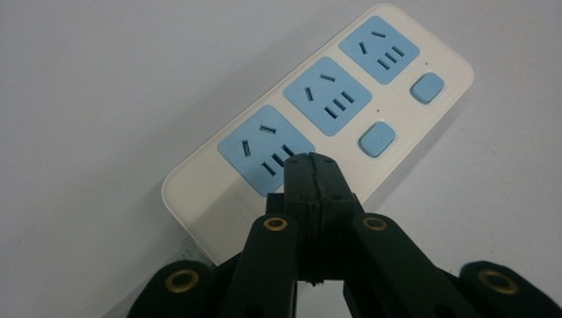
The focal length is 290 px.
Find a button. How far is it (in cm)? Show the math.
Pixel: (426, 89)
Opposite edges: (418, 79), (435, 96)
Span in pixels = √((435 - 418)² + (96 - 79)²) = 24 px
Physical span ≈ 1.2 cm
Depth = focal length · physical span / span in pixels = 290 · 1.2 / 24 = 14.5 cm
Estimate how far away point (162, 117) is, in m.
0.173
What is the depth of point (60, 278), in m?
0.146
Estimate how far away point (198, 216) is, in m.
0.128
